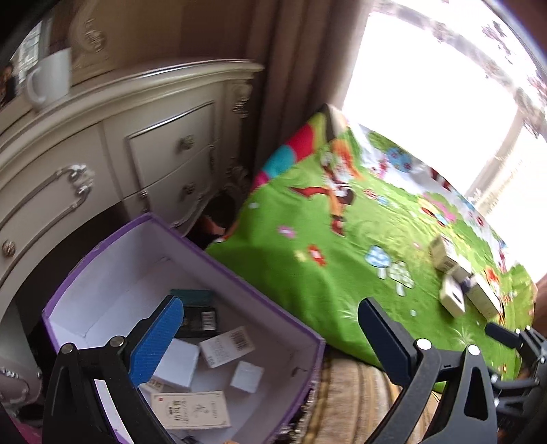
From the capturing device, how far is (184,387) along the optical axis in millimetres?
201

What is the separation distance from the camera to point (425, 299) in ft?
0.873

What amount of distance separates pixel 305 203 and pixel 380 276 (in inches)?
6.27

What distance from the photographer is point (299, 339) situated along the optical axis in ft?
0.761

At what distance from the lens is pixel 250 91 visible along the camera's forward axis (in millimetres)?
404

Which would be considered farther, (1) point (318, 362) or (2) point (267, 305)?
(2) point (267, 305)

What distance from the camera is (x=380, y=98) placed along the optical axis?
49.7 cm

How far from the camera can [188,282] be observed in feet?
1.089

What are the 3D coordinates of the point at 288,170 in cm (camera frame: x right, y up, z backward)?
(3.0, 10.6, -33.2)

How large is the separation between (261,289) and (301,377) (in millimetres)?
116

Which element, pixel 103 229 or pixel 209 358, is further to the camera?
pixel 103 229

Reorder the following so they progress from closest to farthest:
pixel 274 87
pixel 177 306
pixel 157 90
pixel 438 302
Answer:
pixel 177 306 → pixel 157 90 → pixel 438 302 → pixel 274 87

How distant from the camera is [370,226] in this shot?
35.0cm

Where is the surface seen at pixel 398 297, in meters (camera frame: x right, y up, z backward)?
(0.190, -0.091, -0.261)

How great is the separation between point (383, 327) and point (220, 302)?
27.9cm

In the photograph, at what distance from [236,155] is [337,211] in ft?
1.083

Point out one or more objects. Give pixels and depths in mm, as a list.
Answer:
- purple cardboard box (229, 287): 260 mm

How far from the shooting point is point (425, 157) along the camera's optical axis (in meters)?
0.539
